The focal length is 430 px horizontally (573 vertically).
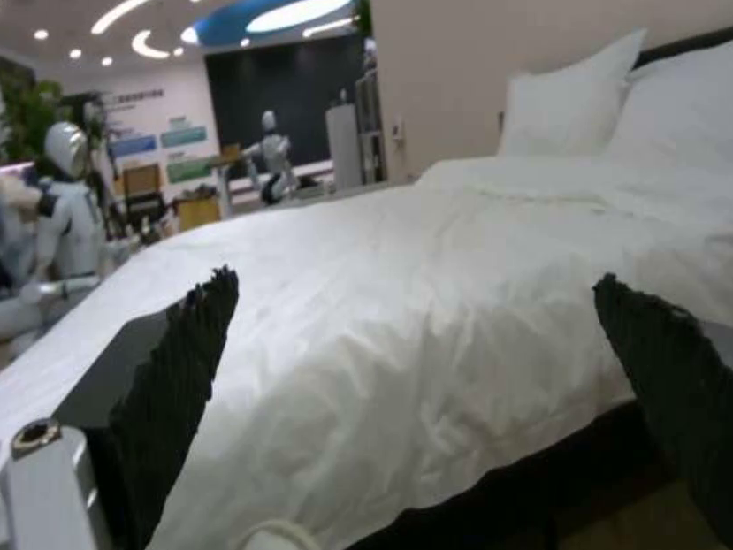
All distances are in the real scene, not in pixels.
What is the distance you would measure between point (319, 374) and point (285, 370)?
4.8 centimetres

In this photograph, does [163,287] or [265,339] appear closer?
[265,339]

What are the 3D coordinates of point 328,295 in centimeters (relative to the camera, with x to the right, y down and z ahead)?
(-6.7, 2.8, 77.7)

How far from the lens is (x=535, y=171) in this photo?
1.42m

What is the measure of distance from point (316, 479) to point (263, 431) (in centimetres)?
9.0

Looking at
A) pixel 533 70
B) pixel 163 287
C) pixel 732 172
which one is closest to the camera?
pixel 732 172

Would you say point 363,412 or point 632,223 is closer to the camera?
point 363,412

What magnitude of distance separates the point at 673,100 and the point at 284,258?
3.944ft

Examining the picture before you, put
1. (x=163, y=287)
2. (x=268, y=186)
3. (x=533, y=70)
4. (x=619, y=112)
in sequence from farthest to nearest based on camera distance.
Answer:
(x=268, y=186) → (x=533, y=70) → (x=619, y=112) → (x=163, y=287)

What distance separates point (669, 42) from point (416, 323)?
1.50m

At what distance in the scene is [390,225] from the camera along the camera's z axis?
1.23 m

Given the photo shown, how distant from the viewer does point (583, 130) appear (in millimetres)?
1568

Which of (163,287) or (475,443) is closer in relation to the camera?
(475,443)

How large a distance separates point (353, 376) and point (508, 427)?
0.856ft

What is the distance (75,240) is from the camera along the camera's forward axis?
7.128ft

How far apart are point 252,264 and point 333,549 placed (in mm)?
609

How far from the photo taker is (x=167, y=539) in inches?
21.20

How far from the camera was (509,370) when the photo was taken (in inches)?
26.08

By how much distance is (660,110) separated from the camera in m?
1.30

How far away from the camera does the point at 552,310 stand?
68.2cm

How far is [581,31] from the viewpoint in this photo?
73.95 inches

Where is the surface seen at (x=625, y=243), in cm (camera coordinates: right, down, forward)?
(47.2, -4.3, 76.5)

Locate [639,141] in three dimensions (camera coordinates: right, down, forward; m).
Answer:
(0.860, -0.316, 1.324)
